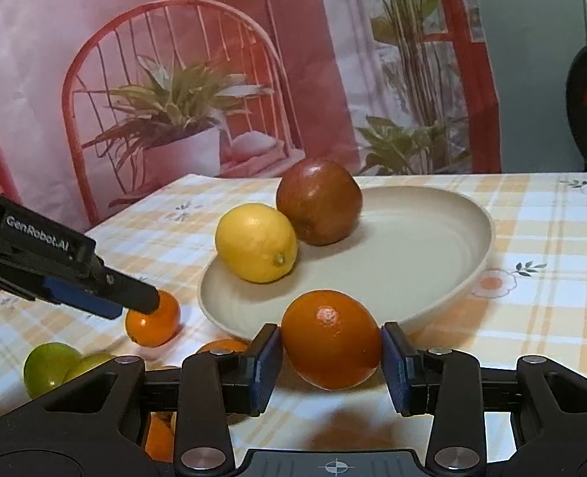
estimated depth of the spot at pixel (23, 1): 54.8 cm
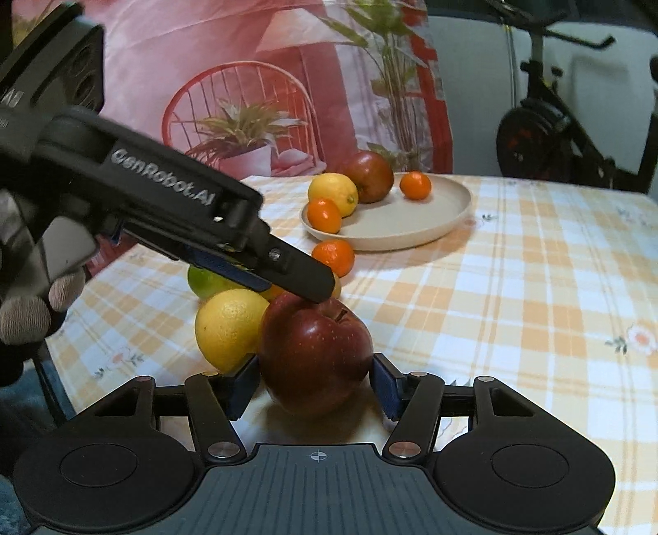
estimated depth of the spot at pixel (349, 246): 26.2 cm
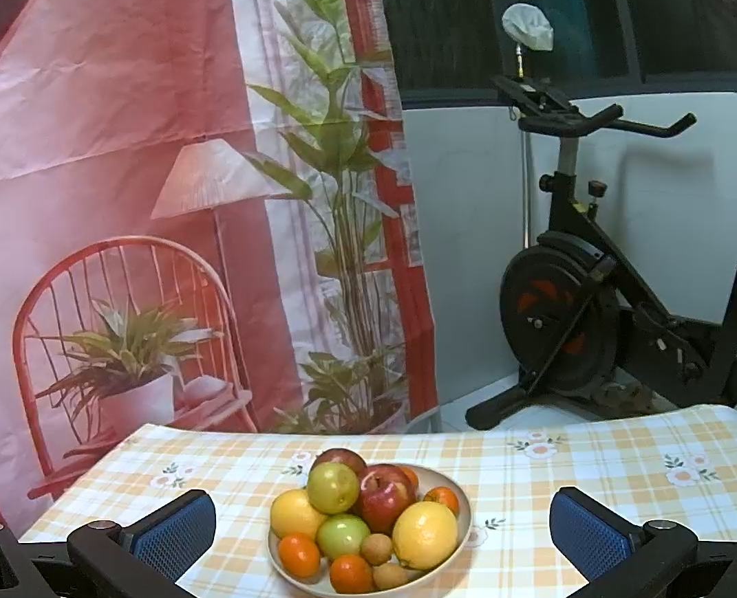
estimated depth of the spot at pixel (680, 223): 128.3 cm
